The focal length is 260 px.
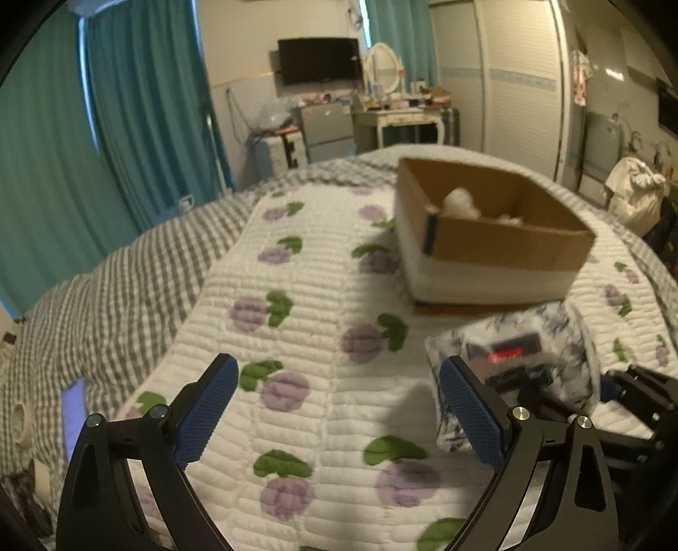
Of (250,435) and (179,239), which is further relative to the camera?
(179,239)

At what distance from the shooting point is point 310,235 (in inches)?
14.43

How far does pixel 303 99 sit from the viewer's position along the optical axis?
5.394 feet

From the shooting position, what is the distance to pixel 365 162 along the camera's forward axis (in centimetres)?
59.9

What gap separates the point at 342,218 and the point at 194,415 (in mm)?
355

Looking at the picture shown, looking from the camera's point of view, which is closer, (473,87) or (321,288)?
(321,288)

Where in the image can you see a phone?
(71, 415)

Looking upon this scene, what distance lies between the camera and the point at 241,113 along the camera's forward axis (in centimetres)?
159.4

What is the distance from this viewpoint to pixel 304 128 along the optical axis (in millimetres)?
1564

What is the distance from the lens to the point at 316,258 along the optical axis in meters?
0.334

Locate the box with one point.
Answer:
(499,238)

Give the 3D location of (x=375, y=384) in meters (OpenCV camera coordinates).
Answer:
(0.035, 0.087, 0.218)

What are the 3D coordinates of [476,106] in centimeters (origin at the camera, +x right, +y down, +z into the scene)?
(138.2, -176.3, 185.3)

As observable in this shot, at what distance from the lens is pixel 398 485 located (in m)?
0.142

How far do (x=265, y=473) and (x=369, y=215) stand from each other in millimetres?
364

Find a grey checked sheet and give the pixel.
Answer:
[105,296]

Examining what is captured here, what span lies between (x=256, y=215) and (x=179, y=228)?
0.518 ft

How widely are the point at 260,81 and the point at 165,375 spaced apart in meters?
2.145

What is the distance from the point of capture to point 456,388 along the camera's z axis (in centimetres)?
9.3

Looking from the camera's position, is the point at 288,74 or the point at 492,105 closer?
the point at 288,74
